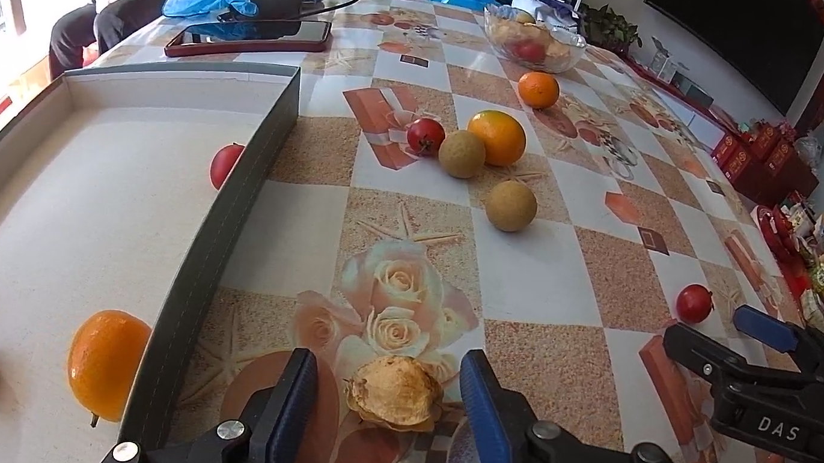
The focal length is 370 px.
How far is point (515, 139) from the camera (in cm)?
19.4
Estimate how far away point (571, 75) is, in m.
0.369
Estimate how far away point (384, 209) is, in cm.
17.5
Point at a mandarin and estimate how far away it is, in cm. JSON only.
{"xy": [107, 346], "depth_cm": 8.4}
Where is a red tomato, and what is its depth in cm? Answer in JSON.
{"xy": [425, 134], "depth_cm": 19.3}
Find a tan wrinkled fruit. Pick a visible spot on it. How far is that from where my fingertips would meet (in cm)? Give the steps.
Where the fingertips would meet: pixel (387, 363), depth ≈ 13.1 cm
Tan wrinkled fruit: pixel (391, 392), depth ≈ 10.2 cm
Ahead = object depth − fingertip depth = 10.2 − 13.1 = -2.9 cm
Right of the fingertips ≈ 0.1 cm
Down from the fingertips ≈ 0.1 cm
Total distance = √(ahead² + right² + down²) = √((-2.9)² + 0.1² + 0.1²) = 2.9 cm
